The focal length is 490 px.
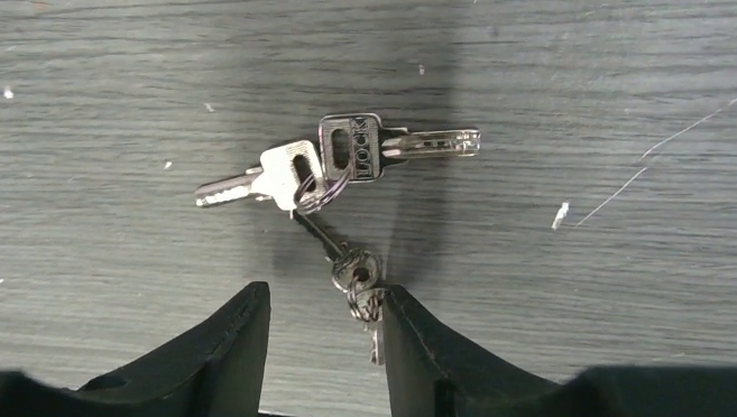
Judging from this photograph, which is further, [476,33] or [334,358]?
[334,358]

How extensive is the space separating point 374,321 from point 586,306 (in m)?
0.06

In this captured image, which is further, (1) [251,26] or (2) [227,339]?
(1) [251,26]

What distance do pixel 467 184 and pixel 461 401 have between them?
0.08 m

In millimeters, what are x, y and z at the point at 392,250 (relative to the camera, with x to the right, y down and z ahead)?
(7, 13, 145)

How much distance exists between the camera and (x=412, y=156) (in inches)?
5.09

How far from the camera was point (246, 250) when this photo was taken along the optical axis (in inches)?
5.92

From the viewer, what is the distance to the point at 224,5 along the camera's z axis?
4.61 inches

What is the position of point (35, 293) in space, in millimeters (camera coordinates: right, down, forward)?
(-124, 31, 170)

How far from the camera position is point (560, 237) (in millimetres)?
138

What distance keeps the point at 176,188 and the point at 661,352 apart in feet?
0.51

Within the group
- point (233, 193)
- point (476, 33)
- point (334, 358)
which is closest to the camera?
point (476, 33)

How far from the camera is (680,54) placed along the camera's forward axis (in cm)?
11.4

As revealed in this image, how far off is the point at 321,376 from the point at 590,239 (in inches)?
3.98

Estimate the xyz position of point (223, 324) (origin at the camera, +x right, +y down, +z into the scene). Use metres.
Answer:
(-0.032, 0.025, 0.103)

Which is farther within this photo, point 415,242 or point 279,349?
point 279,349

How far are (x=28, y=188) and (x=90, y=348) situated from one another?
0.07 m

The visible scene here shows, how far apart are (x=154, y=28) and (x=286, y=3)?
0.04 metres

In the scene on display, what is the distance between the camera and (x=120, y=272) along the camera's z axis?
160 mm

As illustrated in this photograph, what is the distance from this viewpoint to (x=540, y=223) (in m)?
0.14

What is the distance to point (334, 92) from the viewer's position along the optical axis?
4.90 inches

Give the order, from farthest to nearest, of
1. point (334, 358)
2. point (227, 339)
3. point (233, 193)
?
point (334, 358) > point (233, 193) > point (227, 339)

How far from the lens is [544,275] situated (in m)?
0.14
